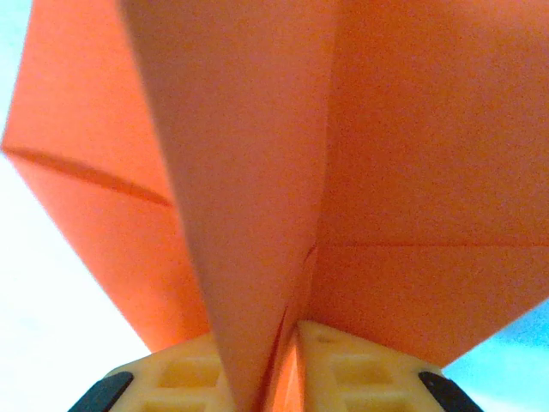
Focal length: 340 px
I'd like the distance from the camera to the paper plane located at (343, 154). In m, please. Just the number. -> 0.078
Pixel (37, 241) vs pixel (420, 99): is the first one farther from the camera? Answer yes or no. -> yes
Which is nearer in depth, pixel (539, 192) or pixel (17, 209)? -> pixel (539, 192)
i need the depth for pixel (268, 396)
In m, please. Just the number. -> 0.078
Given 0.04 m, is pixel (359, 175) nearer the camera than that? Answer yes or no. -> no
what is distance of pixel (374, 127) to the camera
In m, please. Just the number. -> 0.076
